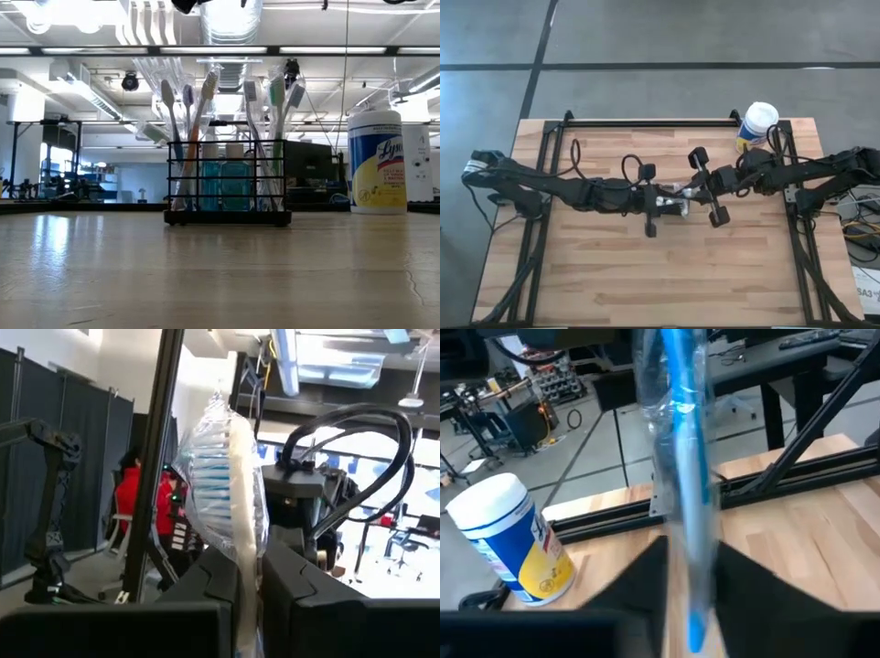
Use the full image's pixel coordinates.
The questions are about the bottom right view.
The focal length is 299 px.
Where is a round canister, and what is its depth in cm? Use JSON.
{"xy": [515, 540], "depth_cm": 44.7}
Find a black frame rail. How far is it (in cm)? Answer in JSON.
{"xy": [804, 467], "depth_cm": 63.5}
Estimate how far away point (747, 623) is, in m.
0.07
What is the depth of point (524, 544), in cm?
45.8
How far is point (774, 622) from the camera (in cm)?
5.5
